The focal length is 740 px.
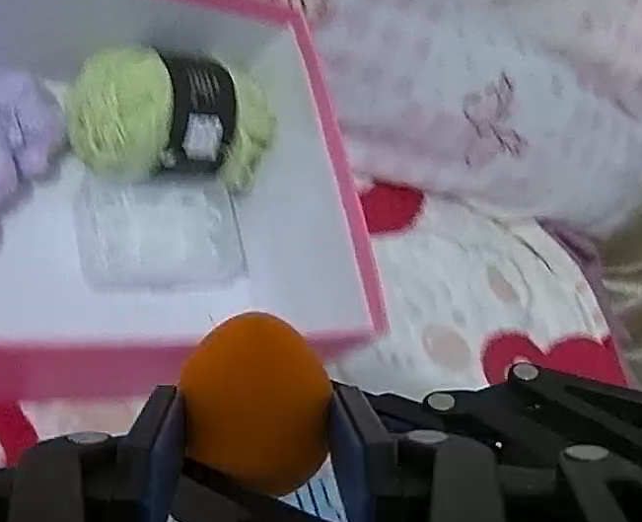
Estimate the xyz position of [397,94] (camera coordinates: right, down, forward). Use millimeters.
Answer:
(56, -118, 514)

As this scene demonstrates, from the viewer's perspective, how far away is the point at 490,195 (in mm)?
607

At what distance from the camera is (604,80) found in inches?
22.41

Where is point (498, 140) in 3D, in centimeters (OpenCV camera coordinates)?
(14.0, -9.3, 56.1)

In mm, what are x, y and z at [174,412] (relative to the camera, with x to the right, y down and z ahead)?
(-28, 30, 139)

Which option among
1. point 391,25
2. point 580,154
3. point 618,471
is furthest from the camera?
point 580,154

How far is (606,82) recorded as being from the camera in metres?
0.57

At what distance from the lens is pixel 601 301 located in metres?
0.67

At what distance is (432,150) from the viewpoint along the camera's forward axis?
1.819ft

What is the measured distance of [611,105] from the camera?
59.2cm

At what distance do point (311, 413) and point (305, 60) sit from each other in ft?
1.01

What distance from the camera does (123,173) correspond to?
396 millimetres

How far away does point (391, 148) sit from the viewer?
0.55 meters

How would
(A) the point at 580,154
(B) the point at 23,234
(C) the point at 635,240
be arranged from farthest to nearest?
(C) the point at 635,240 > (A) the point at 580,154 > (B) the point at 23,234

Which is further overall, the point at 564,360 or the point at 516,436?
the point at 564,360

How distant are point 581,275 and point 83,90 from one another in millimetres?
474

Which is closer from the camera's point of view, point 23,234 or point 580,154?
point 23,234

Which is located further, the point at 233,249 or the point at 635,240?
the point at 635,240

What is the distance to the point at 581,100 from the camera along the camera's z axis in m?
0.57

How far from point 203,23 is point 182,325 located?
176 millimetres

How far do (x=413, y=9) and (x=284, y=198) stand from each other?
168 millimetres

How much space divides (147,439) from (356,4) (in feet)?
1.33

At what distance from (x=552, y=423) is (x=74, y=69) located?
344 millimetres
